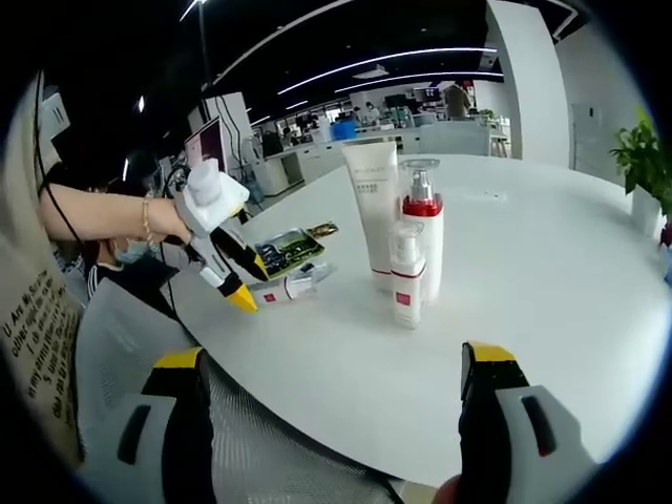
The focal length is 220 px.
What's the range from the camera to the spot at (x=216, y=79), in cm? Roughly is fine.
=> 263 centimeters
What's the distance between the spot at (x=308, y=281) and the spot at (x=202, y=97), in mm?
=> 563 millimeters
